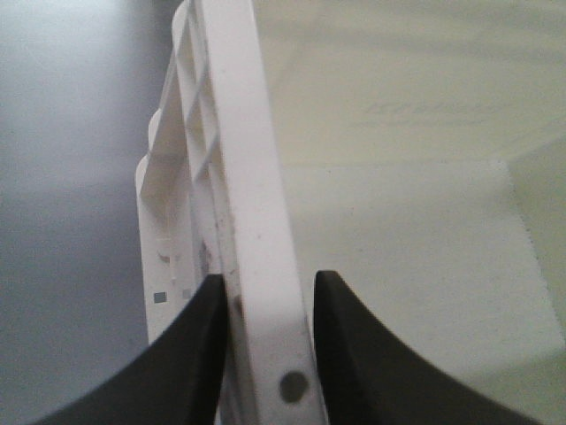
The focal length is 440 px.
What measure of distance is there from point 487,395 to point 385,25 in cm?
31.1

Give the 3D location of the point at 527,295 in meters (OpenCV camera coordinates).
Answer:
(0.235, 0.095, 0.410)

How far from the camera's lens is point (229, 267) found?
10.4 centimetres

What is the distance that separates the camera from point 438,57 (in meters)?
0.258

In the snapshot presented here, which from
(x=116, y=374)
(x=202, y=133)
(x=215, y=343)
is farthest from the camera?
(x=202, y=133)

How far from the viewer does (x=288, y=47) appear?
0.707 ft

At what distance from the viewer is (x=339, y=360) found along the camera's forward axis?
88 millimetres

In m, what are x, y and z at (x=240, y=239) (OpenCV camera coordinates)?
(-0.008, 0.011, 0.101)

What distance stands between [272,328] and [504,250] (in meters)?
0.388

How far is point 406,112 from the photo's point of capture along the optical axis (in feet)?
1.037

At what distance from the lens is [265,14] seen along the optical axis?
0.624 feet

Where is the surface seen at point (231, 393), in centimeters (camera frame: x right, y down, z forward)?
(-1.1, 4.9, 10.7)

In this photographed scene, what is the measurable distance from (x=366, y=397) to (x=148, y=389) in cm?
3.3

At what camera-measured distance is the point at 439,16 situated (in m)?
0.219

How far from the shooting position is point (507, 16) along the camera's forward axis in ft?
0.761

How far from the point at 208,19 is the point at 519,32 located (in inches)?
8.12

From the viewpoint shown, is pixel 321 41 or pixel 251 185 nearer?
pixel 251 185

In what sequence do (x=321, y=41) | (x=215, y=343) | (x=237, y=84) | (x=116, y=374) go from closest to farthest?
(x=116, y=374) < (x=215, y=343) < (x=237, y=84) < (x=321, y=41)

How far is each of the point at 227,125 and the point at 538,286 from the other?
1.375 feet

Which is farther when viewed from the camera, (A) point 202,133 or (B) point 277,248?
(A) point 202,133

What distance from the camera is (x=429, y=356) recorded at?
353 mm

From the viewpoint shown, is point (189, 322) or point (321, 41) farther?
point (321, 41)
